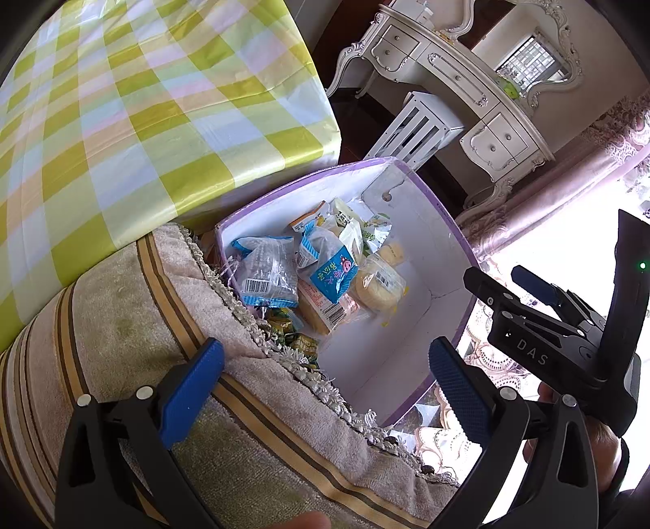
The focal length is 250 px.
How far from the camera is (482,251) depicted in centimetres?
104.4

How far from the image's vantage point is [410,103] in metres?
0.884

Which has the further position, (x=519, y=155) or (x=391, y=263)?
(x=519, y=155)

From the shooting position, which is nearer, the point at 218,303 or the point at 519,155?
the point at 218,303

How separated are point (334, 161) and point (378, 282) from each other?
0.548ft

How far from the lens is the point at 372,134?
4.703 feet

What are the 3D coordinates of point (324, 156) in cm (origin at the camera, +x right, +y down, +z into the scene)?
(-0.2, -13.1, 26.5)

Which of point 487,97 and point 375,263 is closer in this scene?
point 375,263

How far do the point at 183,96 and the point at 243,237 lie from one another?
7.36 inches

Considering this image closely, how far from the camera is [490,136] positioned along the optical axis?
0.864 m

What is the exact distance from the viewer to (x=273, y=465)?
7.1 centimetres

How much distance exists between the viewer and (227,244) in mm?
248

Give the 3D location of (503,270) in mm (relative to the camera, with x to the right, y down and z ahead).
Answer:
(940, -2, 1087)

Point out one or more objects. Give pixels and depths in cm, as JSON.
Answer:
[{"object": "striped cushion", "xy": [122, 326], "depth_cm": 8.9}]

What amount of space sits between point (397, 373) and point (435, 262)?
0.674 feet

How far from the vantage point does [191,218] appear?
209 mm

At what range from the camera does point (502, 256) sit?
1044 millimetres

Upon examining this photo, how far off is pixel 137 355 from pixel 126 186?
14.5cm
